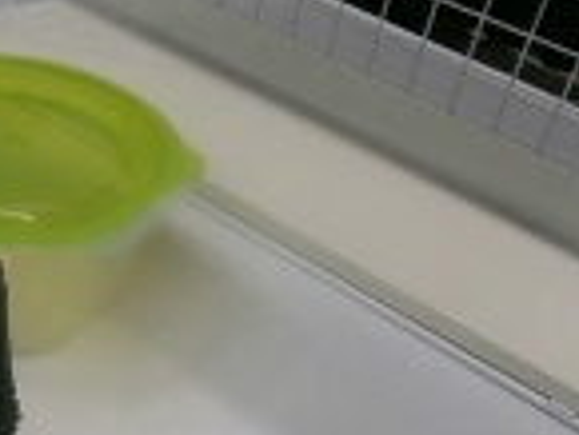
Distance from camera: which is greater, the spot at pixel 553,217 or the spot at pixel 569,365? spot at pixel 553,217
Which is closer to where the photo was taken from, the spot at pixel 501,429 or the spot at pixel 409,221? spot at pixel 501,429
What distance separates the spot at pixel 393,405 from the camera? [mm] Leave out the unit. 296
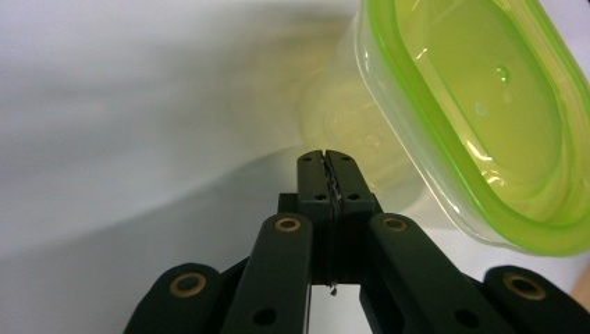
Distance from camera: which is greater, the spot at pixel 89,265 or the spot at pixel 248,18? spot at pixel 248,18
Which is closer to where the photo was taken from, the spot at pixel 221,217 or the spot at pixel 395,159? spot at pixel 221,217
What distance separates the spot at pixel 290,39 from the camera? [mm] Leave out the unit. 137
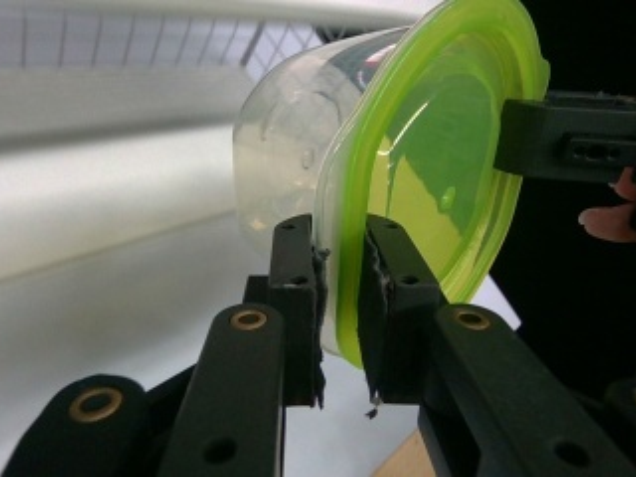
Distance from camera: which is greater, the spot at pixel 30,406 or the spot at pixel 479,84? spot at pixel 30,406
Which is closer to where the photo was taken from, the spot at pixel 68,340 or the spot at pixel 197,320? spot at pixel 68,340
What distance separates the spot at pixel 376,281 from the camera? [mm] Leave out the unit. 85
